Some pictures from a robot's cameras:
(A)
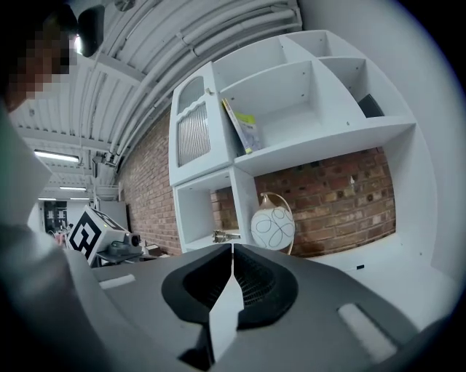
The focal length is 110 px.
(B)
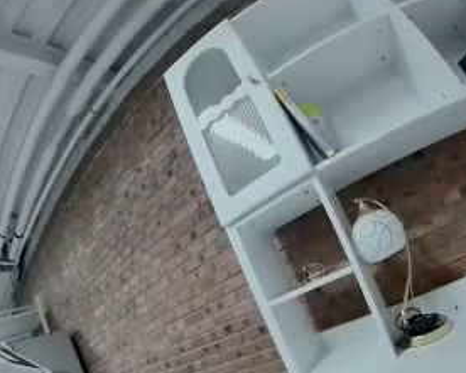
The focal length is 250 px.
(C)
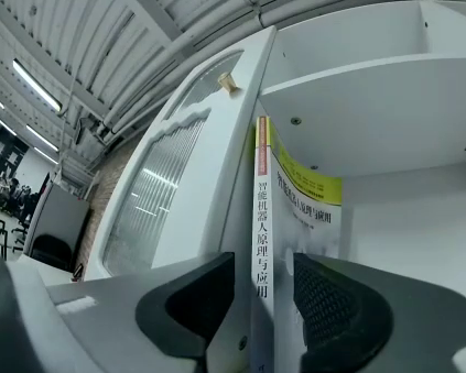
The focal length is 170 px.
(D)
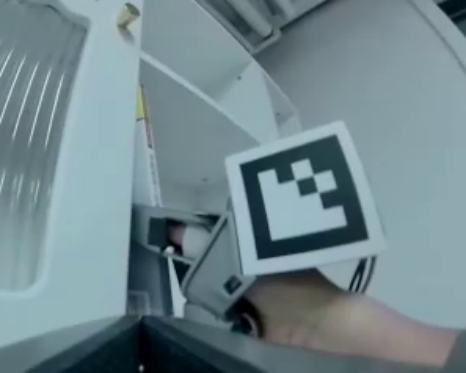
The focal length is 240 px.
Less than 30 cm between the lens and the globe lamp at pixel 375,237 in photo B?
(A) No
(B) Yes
A

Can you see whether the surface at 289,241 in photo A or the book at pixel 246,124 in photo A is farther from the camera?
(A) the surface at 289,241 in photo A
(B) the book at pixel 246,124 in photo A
B

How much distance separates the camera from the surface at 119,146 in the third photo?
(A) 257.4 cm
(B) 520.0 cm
A

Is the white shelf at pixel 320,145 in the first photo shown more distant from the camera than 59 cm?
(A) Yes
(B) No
B

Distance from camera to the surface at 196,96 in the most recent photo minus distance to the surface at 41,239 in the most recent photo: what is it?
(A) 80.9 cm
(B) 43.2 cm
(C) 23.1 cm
C

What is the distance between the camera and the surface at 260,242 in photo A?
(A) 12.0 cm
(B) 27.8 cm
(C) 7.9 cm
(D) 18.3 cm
B

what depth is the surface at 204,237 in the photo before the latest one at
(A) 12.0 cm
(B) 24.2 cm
A

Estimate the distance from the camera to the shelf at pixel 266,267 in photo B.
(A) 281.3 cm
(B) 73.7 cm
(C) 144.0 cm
B

